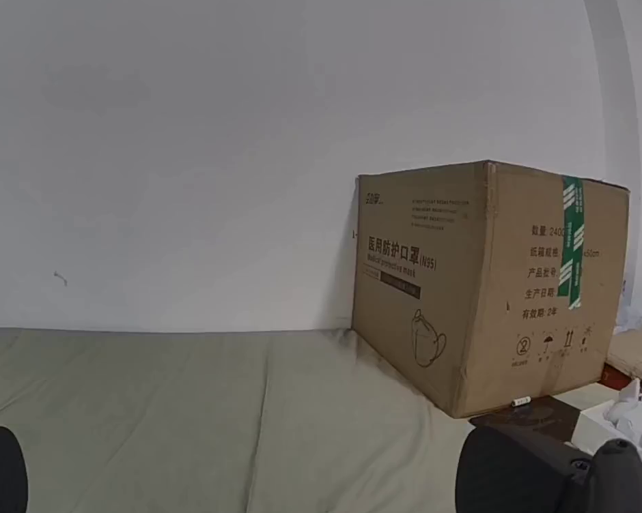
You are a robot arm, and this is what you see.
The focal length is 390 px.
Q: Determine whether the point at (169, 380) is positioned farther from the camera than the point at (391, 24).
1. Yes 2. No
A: 2
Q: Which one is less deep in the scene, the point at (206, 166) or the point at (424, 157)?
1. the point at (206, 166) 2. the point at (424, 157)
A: 1
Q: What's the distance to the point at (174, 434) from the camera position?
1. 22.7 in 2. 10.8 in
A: 1
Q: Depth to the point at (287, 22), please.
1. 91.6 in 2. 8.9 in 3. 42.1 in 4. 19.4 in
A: 3
